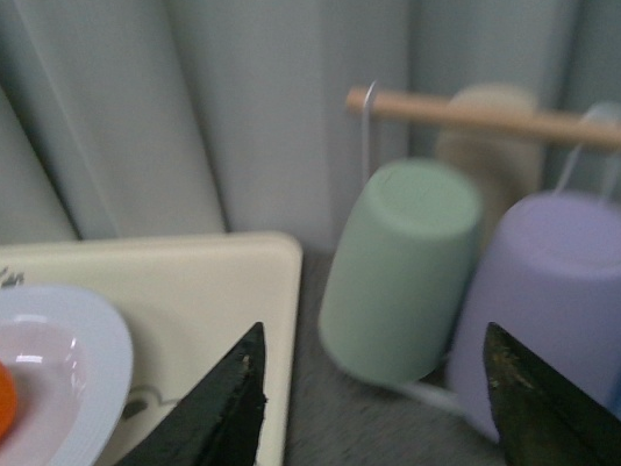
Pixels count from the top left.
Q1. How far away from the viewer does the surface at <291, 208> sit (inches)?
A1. 16.4

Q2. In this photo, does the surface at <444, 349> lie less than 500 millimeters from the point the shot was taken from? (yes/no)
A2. yes

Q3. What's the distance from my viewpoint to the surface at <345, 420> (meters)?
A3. 0.295

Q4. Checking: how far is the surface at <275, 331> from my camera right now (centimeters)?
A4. 35.6

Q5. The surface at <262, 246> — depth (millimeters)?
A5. 437

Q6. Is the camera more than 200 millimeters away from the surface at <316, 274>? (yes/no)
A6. yes

